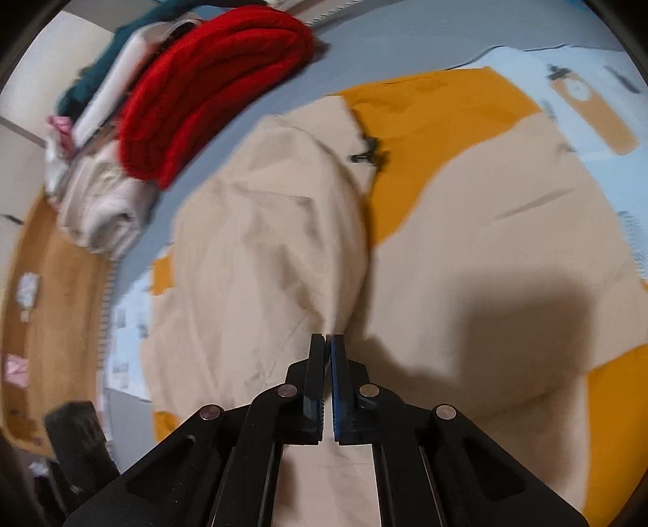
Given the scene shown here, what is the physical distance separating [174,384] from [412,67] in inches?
20.17

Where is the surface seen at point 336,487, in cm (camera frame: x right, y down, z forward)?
(0.8, 15.1, 13.0)

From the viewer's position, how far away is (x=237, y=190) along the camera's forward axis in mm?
241

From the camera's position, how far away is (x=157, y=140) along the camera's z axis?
17.55 inches

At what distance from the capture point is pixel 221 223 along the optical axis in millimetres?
244

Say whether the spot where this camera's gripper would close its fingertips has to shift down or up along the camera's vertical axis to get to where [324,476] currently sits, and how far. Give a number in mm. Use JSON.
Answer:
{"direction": "down", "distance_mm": 110}

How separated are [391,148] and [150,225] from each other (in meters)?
0.73

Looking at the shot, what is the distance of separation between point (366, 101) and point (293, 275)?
0.20 meters

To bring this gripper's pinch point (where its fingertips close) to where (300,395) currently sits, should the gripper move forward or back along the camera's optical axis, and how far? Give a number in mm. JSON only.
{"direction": "back", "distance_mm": 50}

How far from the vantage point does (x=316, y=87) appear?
0.33 metres

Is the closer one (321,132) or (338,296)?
(338,296)

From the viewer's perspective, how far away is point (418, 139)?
0.16m

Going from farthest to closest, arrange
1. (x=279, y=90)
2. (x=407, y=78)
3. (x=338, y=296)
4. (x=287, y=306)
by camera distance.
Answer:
(x=279, y=90)
(x=407, y=78)
(x=287, y=306)
(x=338, y=296)

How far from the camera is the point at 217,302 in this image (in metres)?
0.22

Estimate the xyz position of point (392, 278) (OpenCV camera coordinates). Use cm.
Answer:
(4.2, 0.2, 15.0)

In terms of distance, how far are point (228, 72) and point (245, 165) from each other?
0.34 meters

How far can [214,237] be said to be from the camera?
24.4cm

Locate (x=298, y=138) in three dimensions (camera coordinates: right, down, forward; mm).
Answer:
(-24, -123, 200)

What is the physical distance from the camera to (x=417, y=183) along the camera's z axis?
0.501 ft

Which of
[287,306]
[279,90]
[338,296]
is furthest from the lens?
[279,90]

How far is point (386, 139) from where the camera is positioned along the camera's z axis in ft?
0.60

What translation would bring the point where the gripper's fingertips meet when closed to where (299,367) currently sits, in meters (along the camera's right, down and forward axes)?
(-0.012, 0.002, -0.029)

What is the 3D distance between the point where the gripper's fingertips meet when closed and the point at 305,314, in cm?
4.1

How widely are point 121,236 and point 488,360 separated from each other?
1035 millimetres

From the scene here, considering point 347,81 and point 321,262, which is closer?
point 321,262

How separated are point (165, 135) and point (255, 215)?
49.2cm

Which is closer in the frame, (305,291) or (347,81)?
(305,291)
